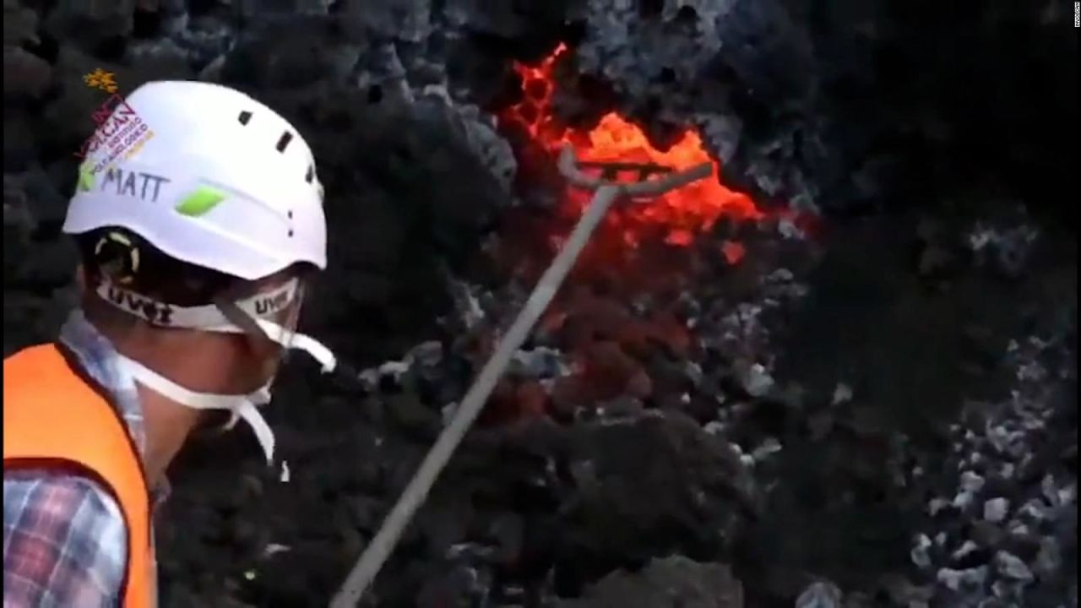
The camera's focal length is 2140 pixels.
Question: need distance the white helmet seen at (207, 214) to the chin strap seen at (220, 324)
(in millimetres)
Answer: about 109 mm

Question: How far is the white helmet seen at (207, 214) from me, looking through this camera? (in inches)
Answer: about 80.6 in

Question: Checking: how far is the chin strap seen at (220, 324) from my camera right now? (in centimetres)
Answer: about 207.0 cm

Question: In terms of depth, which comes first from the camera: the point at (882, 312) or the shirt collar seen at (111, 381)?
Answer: the shirt collar seen at (111, 381)

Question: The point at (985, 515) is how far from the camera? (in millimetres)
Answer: about 2859 mm

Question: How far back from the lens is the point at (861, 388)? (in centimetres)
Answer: about 285.3 cm

